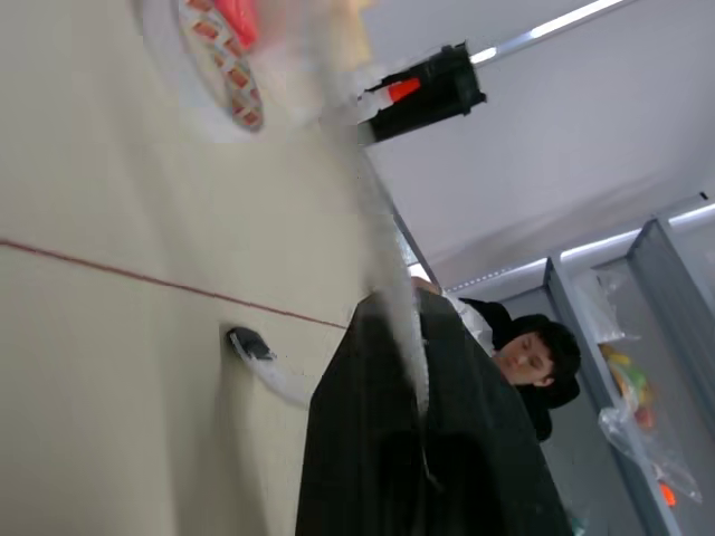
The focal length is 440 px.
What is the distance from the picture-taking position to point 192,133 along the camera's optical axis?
8.45 inches

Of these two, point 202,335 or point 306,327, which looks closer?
point 202,335

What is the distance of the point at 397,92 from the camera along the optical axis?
19.21 inches

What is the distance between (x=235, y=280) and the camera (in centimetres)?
20.3

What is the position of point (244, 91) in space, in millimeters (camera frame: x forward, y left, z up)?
(285, 75, 116)

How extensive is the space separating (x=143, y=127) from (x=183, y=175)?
0.025m

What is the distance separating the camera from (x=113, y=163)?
15.3cm

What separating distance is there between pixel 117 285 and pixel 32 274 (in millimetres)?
27

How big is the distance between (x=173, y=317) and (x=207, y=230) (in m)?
0.054

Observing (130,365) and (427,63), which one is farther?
(427,63)

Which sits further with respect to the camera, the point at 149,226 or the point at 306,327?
the point at 306,327

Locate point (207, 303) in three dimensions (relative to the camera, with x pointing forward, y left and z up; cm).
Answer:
(17.7, 6.1, -1.4)

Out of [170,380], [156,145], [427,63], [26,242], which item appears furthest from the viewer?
[427,63]

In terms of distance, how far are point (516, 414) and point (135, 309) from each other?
0.393 feet

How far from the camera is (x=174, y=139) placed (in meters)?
0.198

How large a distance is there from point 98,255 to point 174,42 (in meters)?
0.143

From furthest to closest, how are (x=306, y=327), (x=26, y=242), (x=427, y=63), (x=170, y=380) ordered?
(x=427, y=63), (x=306, y=327), (x=170, y=380), (x=26, y=242)

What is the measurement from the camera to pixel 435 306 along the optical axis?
3.00 inches

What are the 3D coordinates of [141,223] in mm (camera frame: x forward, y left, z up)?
(155, 77, 16)

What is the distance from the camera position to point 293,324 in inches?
9.77

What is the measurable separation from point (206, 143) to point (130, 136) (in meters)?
0.060

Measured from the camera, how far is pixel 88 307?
0.399 ft

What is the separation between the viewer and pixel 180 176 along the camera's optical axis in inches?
7.52
